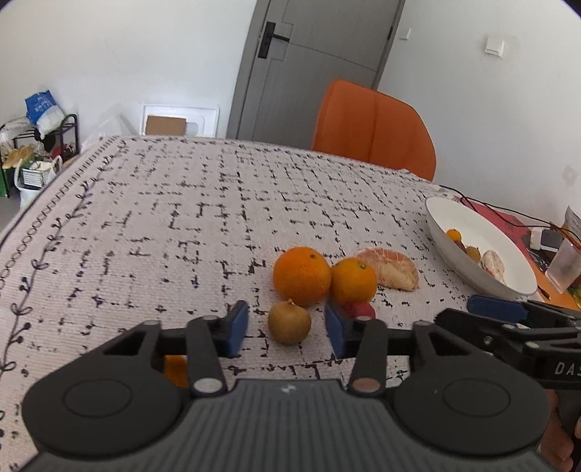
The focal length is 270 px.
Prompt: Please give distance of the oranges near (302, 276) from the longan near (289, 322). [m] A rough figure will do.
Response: 0.03 m

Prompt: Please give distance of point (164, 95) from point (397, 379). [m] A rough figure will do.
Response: 1.69 m

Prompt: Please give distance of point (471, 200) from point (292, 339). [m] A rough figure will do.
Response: 0.69 m

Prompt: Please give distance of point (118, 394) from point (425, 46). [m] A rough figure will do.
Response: 1.72 m

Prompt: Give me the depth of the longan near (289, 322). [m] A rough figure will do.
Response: 0.15 m

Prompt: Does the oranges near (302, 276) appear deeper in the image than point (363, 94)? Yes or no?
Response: no

